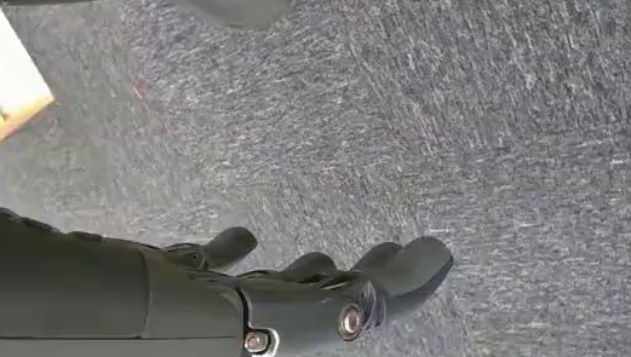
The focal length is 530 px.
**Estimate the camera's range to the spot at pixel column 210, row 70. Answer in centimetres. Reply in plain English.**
About 89.8 centimeters from the camera.

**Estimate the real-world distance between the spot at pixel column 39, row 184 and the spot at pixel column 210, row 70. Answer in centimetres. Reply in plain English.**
I'd say 93.4 centimeters.

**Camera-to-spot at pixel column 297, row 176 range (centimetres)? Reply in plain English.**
Somewhere near 92.7 centimeters.

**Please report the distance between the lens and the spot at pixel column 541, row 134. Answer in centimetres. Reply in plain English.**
I'd estimate 65.2 centimeters.

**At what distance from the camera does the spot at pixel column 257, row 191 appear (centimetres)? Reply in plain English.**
It's 100.8 centimeters away.

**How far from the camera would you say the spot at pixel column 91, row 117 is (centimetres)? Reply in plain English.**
I'd estimate 119.1 centimeters.

